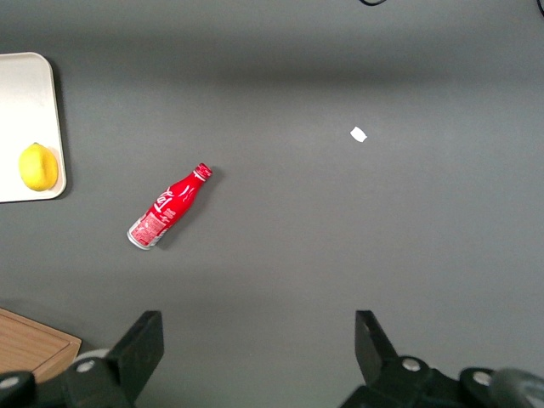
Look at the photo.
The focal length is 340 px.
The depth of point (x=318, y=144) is 0.584 metres.
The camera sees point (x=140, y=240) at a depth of 0.563 metres.
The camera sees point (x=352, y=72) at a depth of 0.572 metres.
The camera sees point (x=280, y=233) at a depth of 0.602 metres.
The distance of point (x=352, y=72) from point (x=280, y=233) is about 0.301 metres.
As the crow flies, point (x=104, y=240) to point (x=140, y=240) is 0.086 metres.
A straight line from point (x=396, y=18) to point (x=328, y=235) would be 0.380 metres long.
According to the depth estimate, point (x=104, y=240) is 0.600 metres from the camera.
